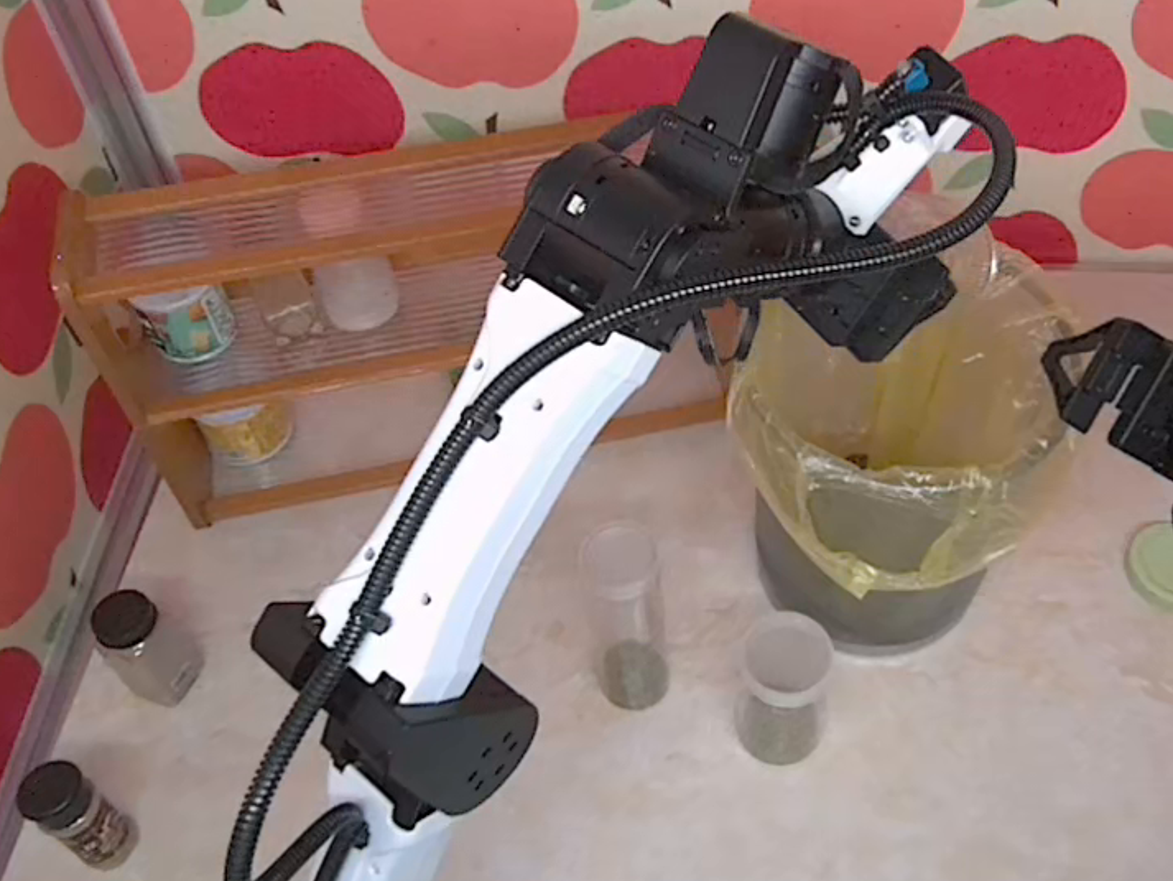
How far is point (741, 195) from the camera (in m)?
0.521
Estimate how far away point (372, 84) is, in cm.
110.1
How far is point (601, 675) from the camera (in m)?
0.929
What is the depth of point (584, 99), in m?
1.117
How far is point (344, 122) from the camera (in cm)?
113.5
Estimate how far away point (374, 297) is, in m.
0.967
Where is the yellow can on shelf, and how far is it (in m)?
(245, 445), 1.044 m
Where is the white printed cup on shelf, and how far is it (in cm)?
(188, 326), 93.0 cm
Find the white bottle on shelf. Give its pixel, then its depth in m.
(356, 287), 0.967 m
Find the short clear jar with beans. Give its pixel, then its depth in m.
(785, 690), 0.827 m
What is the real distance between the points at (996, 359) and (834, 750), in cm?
32.0
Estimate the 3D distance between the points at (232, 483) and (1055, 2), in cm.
83.8
